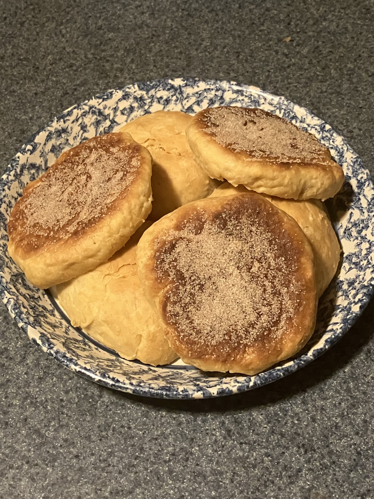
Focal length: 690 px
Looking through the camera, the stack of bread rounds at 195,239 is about 15 inches away.
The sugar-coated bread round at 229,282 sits 14 inches from the camera.
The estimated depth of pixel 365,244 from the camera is 16 inches.
